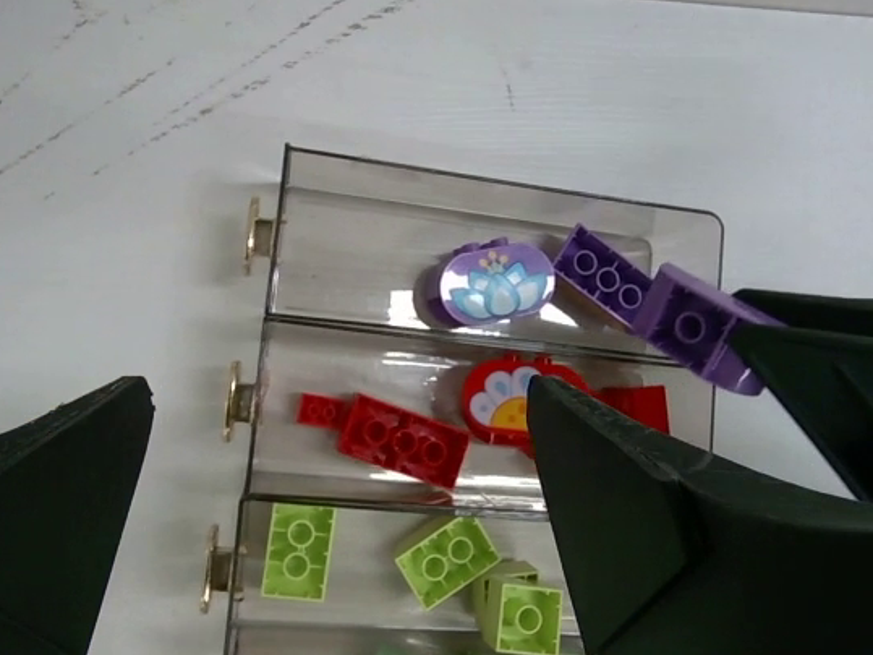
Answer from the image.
<question>Give your best guess for how wide the lime yellow-green brick near [446, 553] is.
A: 4.7 cm
B: 7.5 cm</question>
<answer>A</answer>
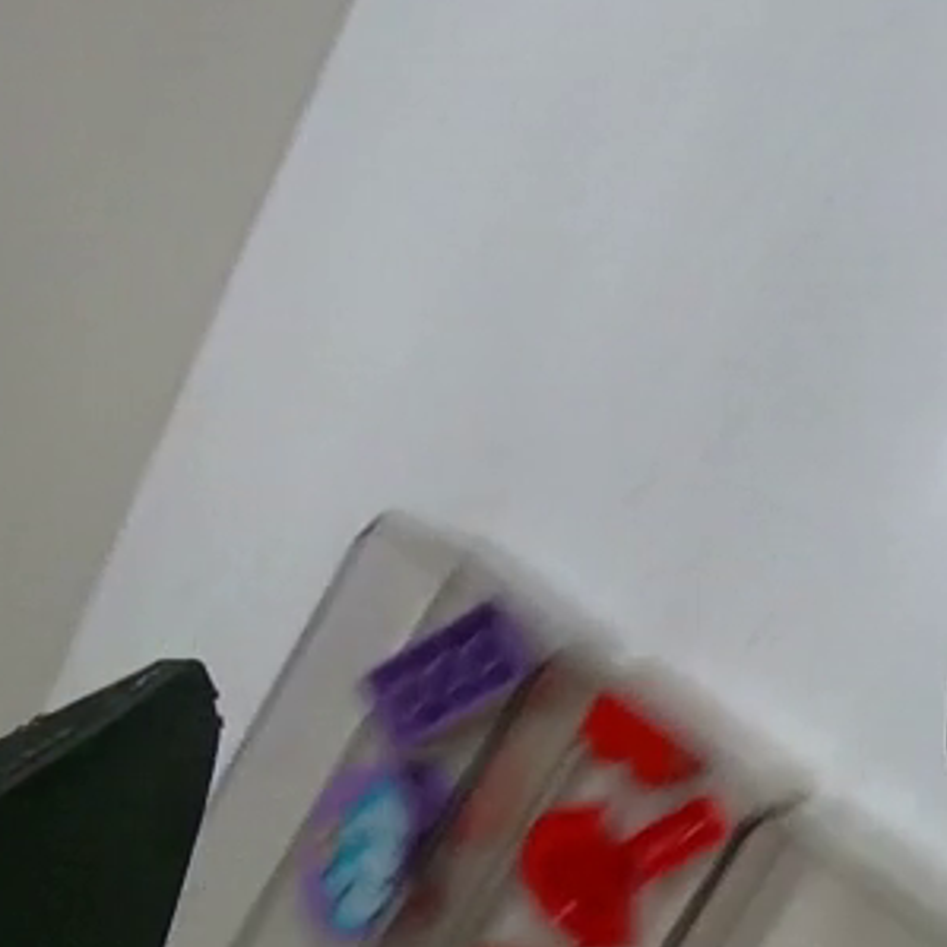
<question>Give your best guess for how wide the purple brick near [467, 663] is.
A: 2.2 cm
B: 1.5 cm
C: 3.2 cm</question>
<answer>C</answer>
